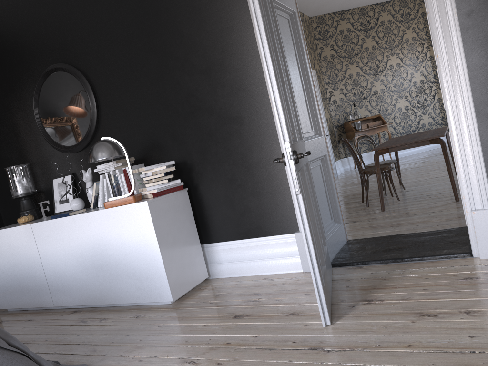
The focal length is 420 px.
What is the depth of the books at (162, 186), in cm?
375.0
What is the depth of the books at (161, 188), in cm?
373.2
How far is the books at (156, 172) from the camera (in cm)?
374.6
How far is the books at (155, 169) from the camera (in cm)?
376.3
